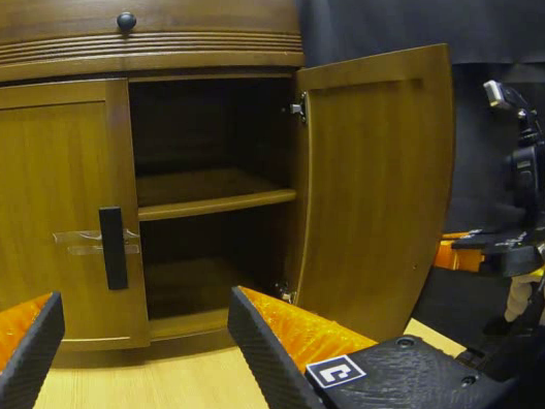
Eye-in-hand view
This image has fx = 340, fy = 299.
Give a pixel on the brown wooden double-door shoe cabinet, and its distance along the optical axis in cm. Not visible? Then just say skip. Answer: (119, 38), 33.0 cm
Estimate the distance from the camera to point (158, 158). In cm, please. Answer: 73.7 cm
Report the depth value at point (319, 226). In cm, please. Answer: 50.9 cm
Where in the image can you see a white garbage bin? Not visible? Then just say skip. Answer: skip
